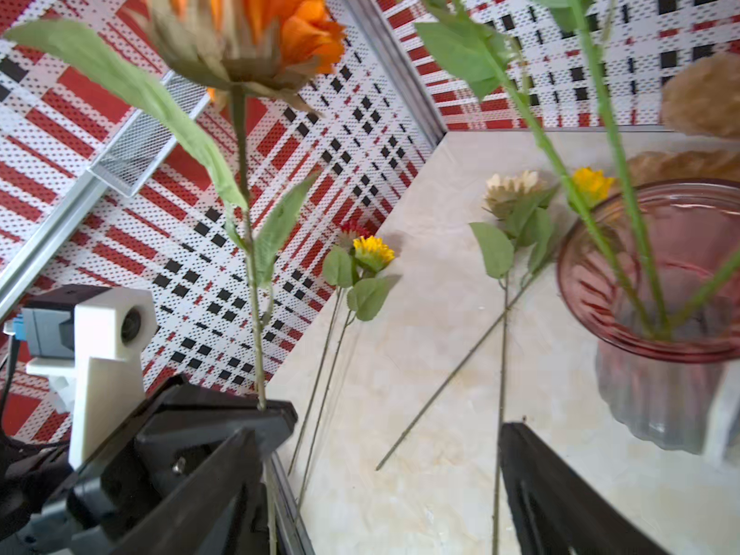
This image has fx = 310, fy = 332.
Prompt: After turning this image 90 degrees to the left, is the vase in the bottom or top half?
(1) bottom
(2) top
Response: 2

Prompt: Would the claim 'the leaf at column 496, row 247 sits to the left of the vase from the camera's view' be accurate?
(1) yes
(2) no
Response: 1

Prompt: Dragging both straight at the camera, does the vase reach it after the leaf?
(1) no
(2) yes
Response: 1

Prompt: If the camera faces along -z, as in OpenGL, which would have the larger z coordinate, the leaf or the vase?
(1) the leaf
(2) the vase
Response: 2

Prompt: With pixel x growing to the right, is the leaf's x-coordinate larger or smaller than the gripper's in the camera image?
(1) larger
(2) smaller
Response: 1

